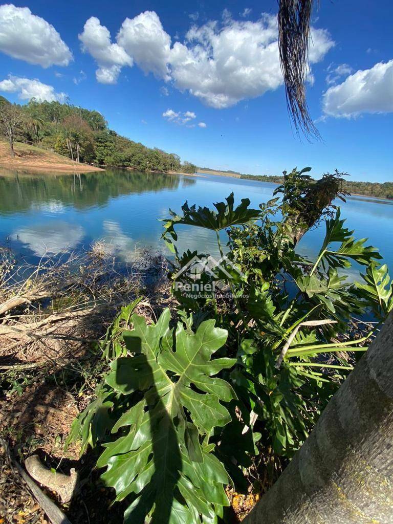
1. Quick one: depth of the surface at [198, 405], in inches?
35.4
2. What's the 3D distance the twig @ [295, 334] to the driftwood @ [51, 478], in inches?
56.3
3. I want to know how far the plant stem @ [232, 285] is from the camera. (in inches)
51.5
